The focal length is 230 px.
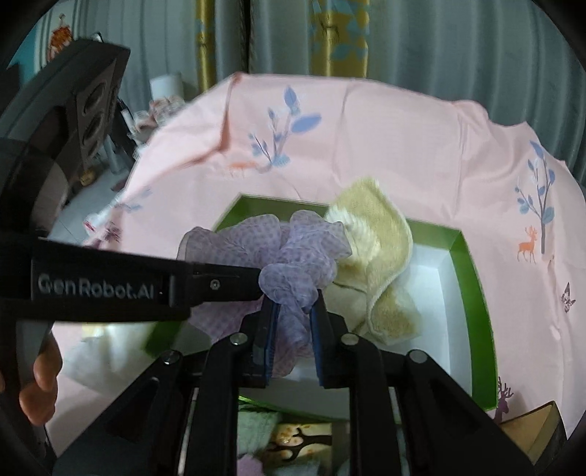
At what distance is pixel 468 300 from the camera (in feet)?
0.546

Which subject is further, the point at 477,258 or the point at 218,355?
the point at 477,258

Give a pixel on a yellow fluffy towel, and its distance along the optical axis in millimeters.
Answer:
[374,227], 222 millimeters

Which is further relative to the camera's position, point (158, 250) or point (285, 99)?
point (285, 99)

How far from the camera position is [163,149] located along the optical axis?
0.460 meters

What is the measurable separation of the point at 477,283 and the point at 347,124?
1.134ft

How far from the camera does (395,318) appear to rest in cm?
15.9

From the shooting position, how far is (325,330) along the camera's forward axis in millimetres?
83

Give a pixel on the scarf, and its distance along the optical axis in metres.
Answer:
(304, 249), 0.128 metres

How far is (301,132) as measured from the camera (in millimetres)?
411

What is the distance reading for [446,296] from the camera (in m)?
0.215

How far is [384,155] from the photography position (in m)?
0.364

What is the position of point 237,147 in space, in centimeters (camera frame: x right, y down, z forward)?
(-13.4, -21.8, 48.6)

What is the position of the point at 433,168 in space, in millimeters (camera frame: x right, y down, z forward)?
(249, -128, 335)

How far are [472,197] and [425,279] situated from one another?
0.218 meters

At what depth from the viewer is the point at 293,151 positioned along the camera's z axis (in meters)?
0.434

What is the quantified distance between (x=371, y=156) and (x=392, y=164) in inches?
1.64

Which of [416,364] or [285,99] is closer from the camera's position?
[416,364]

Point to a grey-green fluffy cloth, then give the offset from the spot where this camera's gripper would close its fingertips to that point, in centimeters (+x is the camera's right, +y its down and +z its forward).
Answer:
(256, 421), offset (-2.6, 8.4, -1.8)

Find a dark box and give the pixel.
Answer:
(531, 439)

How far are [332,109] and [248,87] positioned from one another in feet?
0.721
